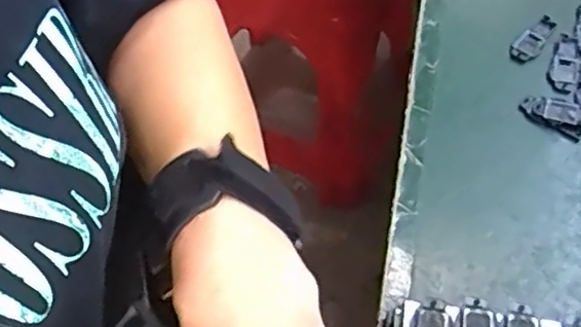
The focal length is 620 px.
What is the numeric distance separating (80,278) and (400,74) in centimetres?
68.5

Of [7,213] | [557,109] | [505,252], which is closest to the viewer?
[7,213]

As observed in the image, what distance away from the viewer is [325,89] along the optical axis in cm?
92.8

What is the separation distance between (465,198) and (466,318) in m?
0.088

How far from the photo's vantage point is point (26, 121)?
0.635ft

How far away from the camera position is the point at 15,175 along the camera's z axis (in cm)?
19.2

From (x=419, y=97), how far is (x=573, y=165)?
92 mm

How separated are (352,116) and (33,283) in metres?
0.759

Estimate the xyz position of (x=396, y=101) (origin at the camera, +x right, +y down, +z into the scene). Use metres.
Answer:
(0.148, -0.086, 0.874)

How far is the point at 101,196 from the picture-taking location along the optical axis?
223 mm

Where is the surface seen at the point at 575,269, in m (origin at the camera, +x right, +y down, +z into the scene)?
(0.142, 0.053, 0.308)

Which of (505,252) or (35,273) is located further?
(505,252)

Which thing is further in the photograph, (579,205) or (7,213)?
(579,205)

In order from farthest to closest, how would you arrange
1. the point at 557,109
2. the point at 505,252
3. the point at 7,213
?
the point at 557,109
the point at 505,252
the point at 7,213

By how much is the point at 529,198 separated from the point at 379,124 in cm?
58.8

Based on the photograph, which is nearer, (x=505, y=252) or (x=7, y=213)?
(x=7, y=213)

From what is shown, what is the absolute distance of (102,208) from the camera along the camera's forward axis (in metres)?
0.223

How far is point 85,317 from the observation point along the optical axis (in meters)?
0.229

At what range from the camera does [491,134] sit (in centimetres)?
35.3

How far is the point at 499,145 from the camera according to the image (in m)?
0.349

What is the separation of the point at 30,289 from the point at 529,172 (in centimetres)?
25.7

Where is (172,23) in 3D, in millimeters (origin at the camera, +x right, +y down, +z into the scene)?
(-56, -67, 301)

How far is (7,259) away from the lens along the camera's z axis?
0.191m
